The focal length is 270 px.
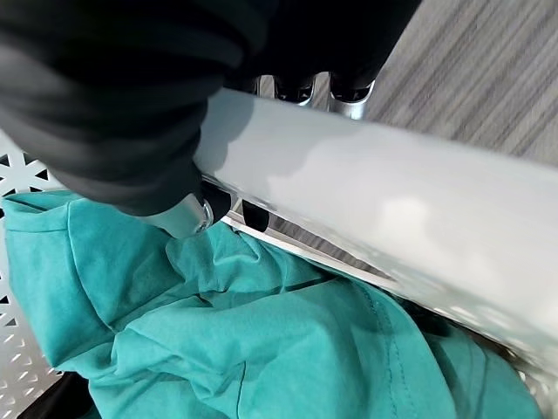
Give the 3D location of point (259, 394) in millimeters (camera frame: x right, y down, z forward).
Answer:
(-3, 75, 120)

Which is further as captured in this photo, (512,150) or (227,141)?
(512,150)

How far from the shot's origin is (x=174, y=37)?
0.04 metres

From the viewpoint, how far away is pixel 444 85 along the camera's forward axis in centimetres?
62.8

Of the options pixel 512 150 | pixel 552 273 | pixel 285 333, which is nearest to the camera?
pixel 552 273

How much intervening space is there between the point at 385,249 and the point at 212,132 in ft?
0.18

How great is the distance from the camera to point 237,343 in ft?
0.43

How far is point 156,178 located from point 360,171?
4.7cm

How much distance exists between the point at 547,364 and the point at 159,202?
13.1cm

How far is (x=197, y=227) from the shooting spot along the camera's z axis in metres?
0.10

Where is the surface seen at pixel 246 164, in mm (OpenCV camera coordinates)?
(-5, -16, 76)

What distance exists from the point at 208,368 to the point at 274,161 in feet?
0.37

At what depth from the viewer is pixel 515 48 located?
22.03 inches

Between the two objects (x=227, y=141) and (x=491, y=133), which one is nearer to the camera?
(x=227, y=141)

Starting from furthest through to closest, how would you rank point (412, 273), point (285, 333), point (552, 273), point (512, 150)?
point (512, 150)
point (285, 333)
point (412, 273)
point (552, 273)

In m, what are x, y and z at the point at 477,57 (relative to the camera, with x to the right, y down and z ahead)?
(0.464, -0.361, 0.597)

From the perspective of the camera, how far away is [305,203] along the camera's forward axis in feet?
0.23

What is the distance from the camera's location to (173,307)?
149 mm

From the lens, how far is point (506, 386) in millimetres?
114

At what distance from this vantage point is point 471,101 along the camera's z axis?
59.8 centimetres

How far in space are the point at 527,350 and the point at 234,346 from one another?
0.354ft

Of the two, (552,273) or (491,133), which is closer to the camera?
(552,273)

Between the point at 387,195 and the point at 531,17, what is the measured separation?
2.708 ft
